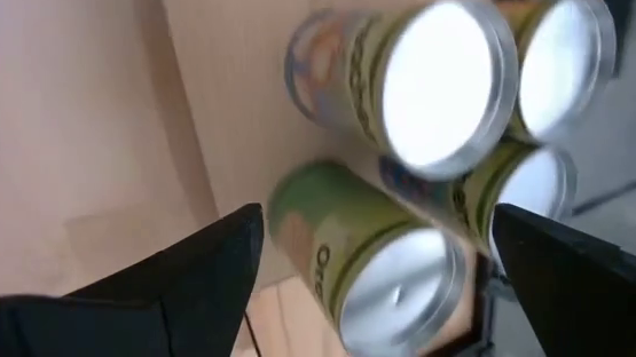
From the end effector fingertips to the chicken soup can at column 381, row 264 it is 0.062 m.
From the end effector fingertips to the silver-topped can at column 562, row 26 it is 0.136 m.
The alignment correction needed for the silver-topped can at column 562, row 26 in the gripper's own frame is 0.090 m to the right and 0.051 m up.
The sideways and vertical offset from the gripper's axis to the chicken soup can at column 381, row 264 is 0.003 m to the right and 0.047 m down.
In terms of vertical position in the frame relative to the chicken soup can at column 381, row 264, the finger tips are further up.
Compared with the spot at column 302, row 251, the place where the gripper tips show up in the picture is higher.
